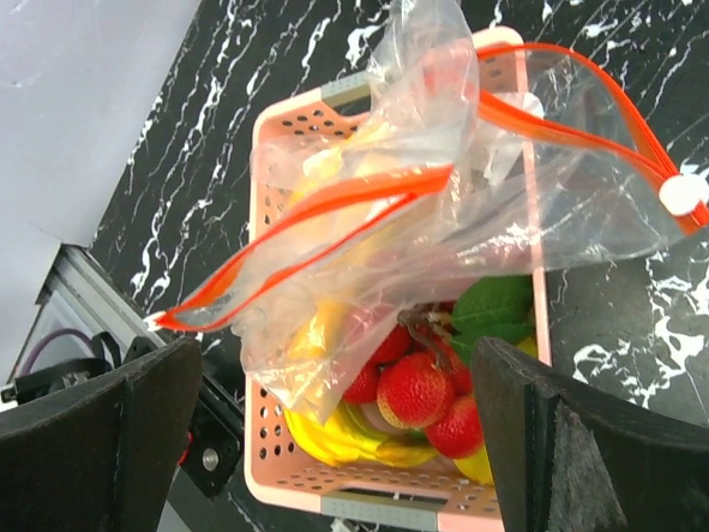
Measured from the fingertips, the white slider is 6.1 inches away.
